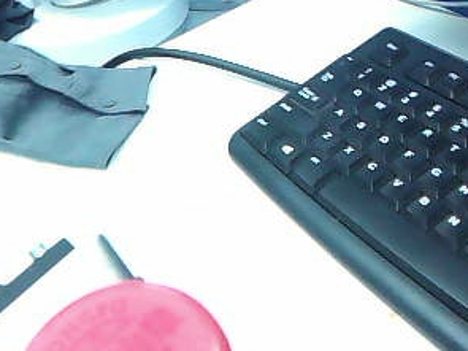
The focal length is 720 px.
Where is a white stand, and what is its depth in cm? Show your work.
Pixel: (137, 18)
Edge pixels: (34, 23), (187, 10)
Size in pixels = sqrt((187 - 34)^2 + (23 - 10)^2) = 154 px
True size ≈ 14.6 cm
Distance = focal length * true size / size in pixels = 720 * 14.6 / 154 = 68.3 cm
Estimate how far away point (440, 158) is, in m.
0.403
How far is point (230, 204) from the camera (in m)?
0.441
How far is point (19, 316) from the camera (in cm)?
16.7
